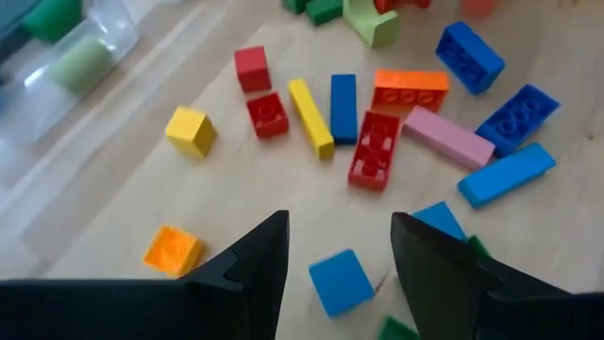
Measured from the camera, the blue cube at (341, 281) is 17.9 centimetres away.
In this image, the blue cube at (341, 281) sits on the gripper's right.
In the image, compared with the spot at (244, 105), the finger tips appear lower.
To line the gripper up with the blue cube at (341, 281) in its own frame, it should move 1.1 centimetres right and 6.5 centimetres down.
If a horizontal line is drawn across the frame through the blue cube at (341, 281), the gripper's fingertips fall above it.
